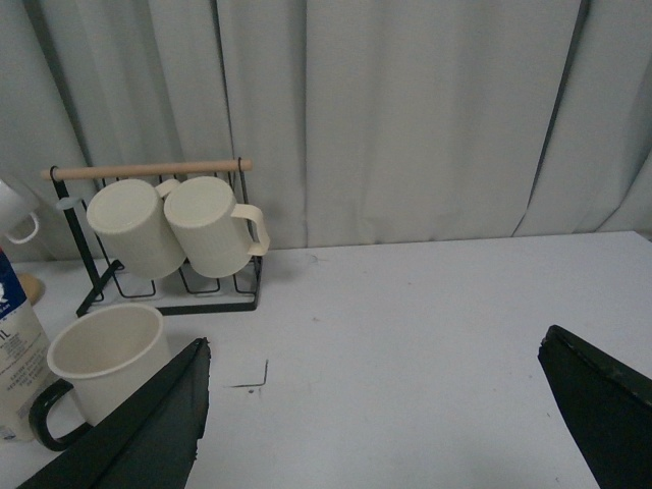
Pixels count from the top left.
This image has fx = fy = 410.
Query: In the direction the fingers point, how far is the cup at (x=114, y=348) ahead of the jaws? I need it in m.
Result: Moving straight along its axis, the tool tip reaches the level of the cup at (x=114, y=348) after 0.214 m.
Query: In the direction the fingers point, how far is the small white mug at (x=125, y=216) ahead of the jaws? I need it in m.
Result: Moving straight along its axis, the tool tip reaches the level of the small white mug at (x=125, y=216) after 0.292 m.
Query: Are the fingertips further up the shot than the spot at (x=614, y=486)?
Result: Yes.
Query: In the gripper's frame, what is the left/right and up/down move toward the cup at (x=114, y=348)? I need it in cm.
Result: To center the cup at (x=114, y=348) on the tool axis, the gripper moves 21.5 cm left and 21.0 cm down.
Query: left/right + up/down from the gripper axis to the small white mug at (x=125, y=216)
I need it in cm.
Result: To line the gripper up with the small white mug at (x=125, y=216) in its own frame, it should move 21.1 cm left and 10.5 cm down.
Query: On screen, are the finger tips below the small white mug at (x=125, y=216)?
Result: Yes.
